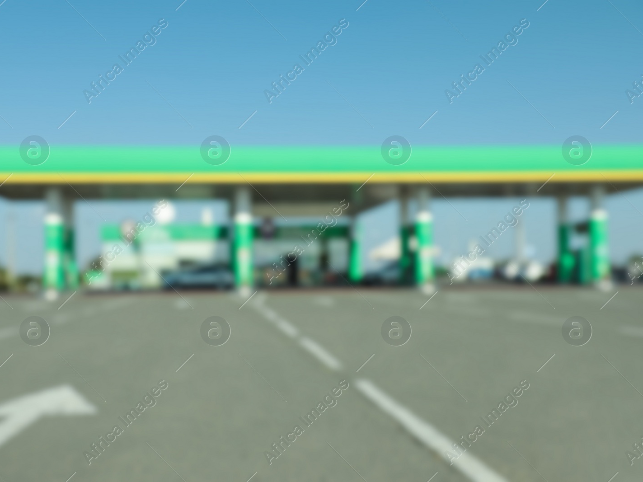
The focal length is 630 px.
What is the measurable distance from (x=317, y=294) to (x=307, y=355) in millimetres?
20825

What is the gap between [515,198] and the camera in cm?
3868

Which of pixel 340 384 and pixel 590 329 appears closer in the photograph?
pixel 340 384

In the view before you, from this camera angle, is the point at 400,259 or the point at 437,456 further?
the point at 400,259

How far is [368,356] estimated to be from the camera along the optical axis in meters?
8.44

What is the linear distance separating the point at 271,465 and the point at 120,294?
99.0 feet

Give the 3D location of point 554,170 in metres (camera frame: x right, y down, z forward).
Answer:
(10.74, -3.28, 29.28)

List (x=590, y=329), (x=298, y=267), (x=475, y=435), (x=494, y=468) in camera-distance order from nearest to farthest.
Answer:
(x=494, y=468), (x=475, y=435), (x=590, y=329), (x=298, y=267)

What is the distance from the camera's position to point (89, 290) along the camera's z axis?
129ft

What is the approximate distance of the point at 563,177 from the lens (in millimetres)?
29493

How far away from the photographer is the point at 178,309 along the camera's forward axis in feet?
61.7

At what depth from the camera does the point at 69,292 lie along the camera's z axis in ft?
102

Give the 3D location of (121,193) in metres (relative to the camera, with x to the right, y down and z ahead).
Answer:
(-10.67, -2.55, 33.21)

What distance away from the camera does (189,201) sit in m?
37.8

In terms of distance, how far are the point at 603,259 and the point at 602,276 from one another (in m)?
0.84

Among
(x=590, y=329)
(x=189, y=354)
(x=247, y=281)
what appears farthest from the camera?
(x=247, y=281)

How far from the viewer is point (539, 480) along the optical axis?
11.6 feet

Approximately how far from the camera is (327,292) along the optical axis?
32.1 meters

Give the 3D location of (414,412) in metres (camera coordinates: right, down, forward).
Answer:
(0.76, 1.40, 5.15)

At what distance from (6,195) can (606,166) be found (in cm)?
3023

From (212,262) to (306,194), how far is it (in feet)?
31.9

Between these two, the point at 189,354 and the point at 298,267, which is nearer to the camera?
the point at 189,354

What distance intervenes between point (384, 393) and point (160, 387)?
2.23 m
